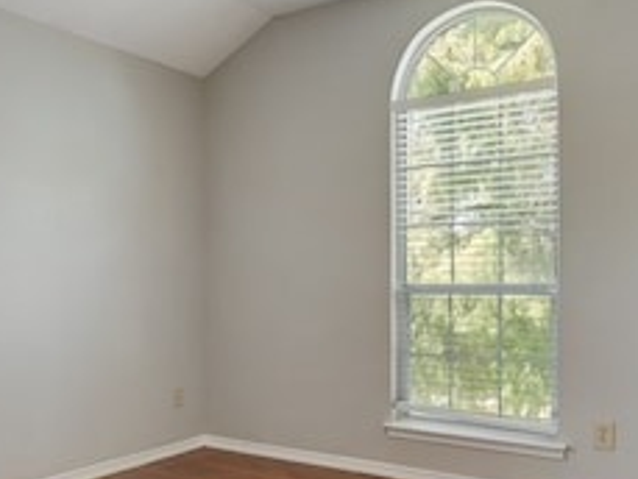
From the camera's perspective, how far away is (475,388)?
3919 millimetres

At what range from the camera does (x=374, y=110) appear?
4226 millimetres

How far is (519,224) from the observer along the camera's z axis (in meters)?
3.82

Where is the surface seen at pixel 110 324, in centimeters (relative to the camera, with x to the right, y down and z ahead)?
(-127, 51, 421)

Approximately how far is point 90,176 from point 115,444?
1.60 meters

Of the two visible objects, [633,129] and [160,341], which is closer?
[633,129]

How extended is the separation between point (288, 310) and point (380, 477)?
3.76 feet

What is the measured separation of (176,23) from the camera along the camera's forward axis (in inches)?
169

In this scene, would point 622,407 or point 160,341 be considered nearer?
point 622,407

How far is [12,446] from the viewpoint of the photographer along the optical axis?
11.8ft

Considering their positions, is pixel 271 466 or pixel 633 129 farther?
pixel 271 466

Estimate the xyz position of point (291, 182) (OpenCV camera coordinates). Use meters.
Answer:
(-0.19, -0.35, 4.52)

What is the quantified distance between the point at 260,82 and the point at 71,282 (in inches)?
69.2

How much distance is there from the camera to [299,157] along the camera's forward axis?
4.49 metres

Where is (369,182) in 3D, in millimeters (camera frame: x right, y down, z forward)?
(274, -327, 4233)

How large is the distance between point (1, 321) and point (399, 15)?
2742 mm

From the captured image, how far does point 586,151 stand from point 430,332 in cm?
126

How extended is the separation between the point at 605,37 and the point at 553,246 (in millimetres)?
1021

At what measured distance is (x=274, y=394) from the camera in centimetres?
452

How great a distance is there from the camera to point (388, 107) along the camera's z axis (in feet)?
13.7

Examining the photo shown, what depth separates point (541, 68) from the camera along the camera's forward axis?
3789mm
